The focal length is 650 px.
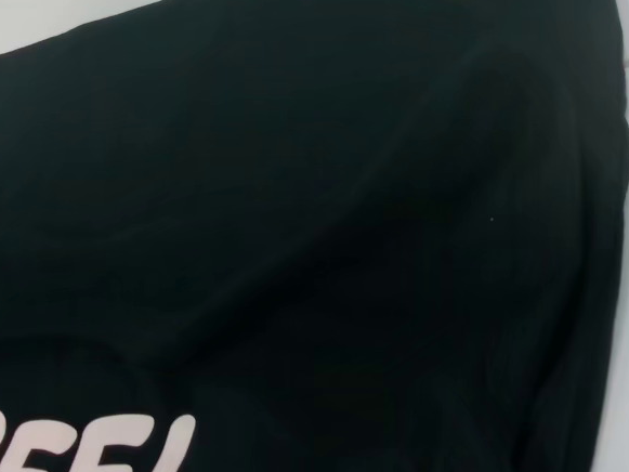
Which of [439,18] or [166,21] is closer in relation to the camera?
[439,18]

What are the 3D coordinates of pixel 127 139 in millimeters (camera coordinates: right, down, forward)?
(-123, -64, 432)

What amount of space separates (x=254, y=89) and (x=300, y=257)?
0.481 feet

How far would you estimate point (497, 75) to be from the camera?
1.049 feet

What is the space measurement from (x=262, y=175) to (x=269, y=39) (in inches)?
4.88

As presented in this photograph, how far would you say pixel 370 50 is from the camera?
38.5 cm

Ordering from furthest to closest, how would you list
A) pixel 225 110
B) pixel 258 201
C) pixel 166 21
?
pixel 166 21 > pixel 225 110 > pixel 258 201

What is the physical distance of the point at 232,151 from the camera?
37.9cm

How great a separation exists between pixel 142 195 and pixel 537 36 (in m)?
0.23

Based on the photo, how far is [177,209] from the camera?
0.37m

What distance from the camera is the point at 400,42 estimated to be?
37.9cm

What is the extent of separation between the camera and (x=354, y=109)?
0.36 m

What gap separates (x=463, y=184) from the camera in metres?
0.30

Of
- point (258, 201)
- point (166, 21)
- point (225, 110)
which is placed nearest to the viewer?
point (258, 201)

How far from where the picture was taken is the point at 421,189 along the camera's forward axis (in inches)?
11.80

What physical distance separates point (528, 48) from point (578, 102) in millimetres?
46

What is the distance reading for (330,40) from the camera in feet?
1.33

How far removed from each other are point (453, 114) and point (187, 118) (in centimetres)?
18.1

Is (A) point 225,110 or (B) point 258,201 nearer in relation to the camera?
(B) point 258,201

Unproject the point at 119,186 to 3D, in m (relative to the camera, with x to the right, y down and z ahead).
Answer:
(-0.120, -0.030, 0.405)

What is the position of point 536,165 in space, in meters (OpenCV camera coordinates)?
(0.099, -0.032, 0.292)

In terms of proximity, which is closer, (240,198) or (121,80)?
(240,198)

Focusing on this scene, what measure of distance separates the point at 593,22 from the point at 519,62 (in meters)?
0.04
